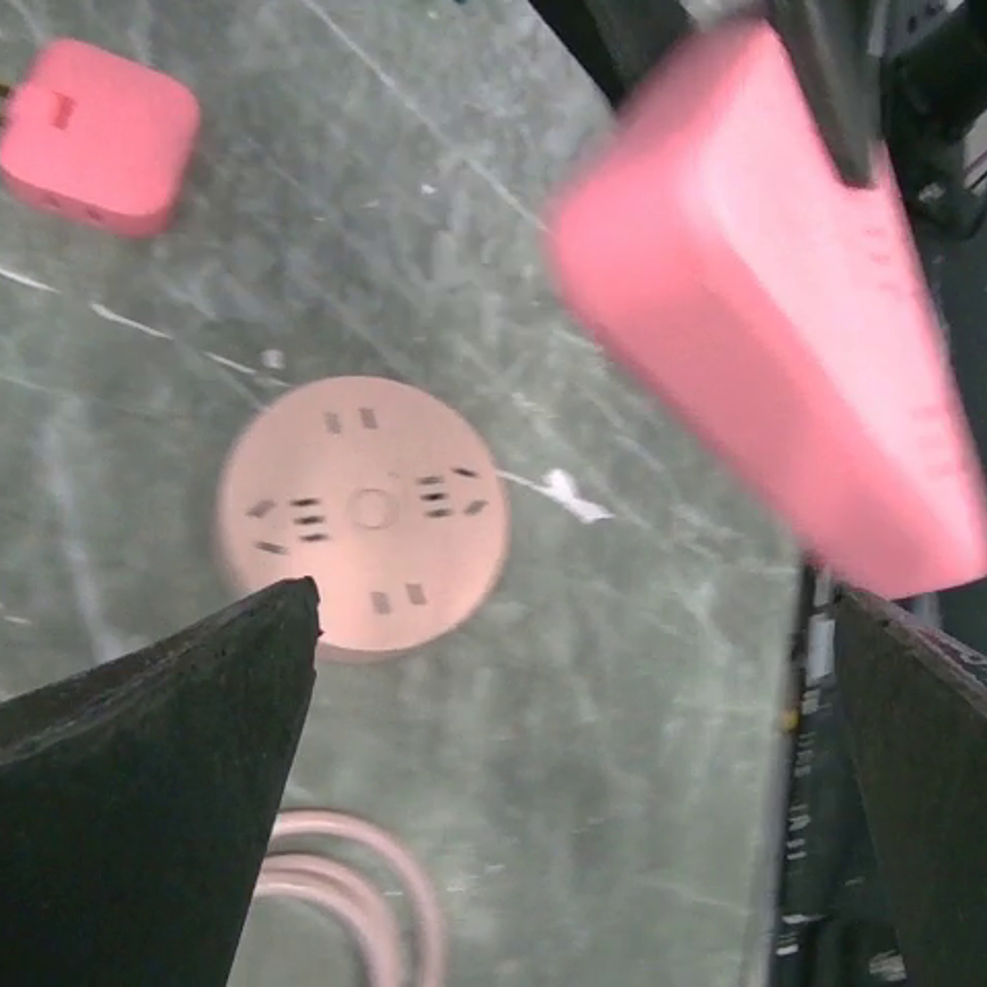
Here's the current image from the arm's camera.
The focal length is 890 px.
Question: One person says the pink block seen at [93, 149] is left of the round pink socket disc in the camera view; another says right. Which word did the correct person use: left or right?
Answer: Left.

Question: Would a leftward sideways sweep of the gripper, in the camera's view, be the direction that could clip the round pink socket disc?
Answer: Yes.

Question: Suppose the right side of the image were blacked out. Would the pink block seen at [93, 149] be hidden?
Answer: No.

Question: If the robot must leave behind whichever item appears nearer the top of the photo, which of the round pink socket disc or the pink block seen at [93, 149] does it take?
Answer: The round pink socket disc.

